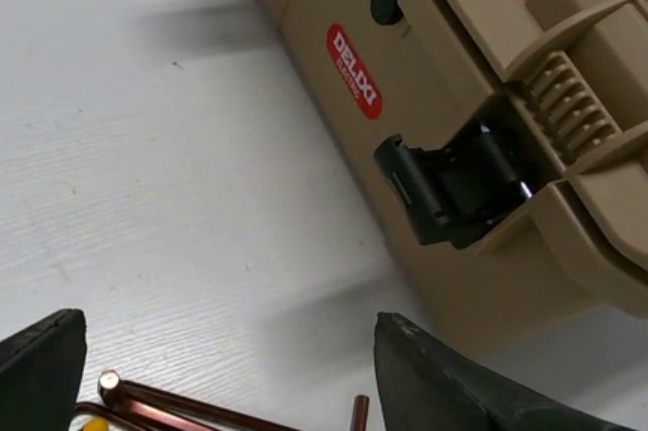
Question: Which side edge of the image is the black latch-like fitting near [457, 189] close to, left or right?
Answer: right

Question: Is the strip of image to the left of the black latch-like fitting narrower than the strip to its right?
Answer: no

